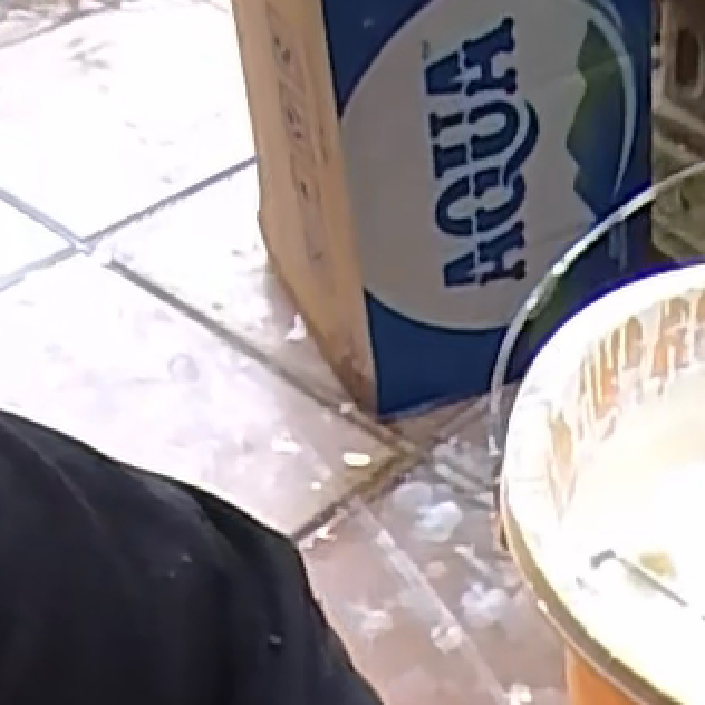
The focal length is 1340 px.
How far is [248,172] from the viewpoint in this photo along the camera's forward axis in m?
1.22

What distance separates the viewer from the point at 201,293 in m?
1.14

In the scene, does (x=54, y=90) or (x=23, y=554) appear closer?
(x=23, y=554)

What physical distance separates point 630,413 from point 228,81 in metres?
0.84

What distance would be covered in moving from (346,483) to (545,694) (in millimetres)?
230

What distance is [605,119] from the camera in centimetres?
90.0

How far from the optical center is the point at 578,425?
64.5 centimetres

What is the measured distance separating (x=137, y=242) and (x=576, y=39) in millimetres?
537

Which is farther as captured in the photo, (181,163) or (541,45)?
(181,163)

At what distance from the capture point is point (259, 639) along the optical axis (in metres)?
0.33

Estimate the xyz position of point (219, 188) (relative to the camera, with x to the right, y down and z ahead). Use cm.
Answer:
(-12.0, -15.0, 123.7)

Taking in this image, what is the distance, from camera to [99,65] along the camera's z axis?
1515mm

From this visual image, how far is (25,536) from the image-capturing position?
0.936 ft

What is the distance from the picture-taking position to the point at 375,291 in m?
0.93

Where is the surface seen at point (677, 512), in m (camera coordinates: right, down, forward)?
(0.170, 0.084, 0.692)

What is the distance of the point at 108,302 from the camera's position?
1.17 meters

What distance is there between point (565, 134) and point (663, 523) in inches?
12.40

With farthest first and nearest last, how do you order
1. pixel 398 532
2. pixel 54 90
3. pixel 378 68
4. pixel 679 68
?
pixel 54 90 > pixel 679 68 > pixel 398 532 > pixel 378 68

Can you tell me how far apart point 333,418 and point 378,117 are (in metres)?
0.25

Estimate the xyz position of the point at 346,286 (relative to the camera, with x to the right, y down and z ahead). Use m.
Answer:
(-0.004, -0.047, 0.950)

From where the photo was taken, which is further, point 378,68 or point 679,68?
point 679,68

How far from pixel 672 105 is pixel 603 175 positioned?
0.803 feet

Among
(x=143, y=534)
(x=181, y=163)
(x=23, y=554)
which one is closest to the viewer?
(x=23, y=554)
